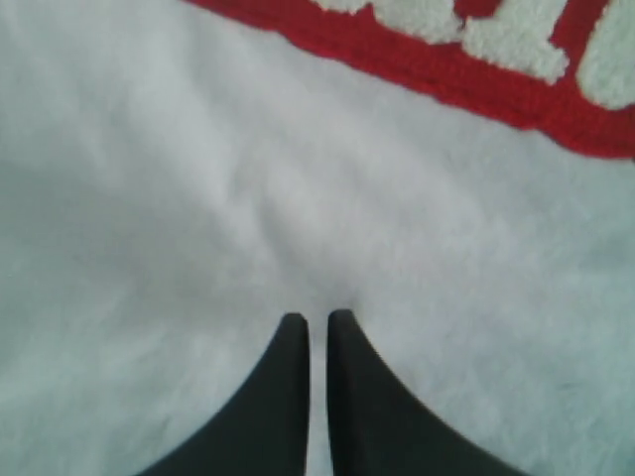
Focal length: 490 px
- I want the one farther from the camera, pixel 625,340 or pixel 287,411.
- I think pixel 625,340.
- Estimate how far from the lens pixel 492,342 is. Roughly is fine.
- It's 132 millimeters away.
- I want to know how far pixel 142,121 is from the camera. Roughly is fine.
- Approximately 138 millimeters.
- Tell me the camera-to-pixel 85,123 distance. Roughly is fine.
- Depth: 140 millimeters.
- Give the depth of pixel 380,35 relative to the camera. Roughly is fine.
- About 128 millimeters from the camera.
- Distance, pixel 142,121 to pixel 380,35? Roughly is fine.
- Roughly 69 millimeters in a straight line.
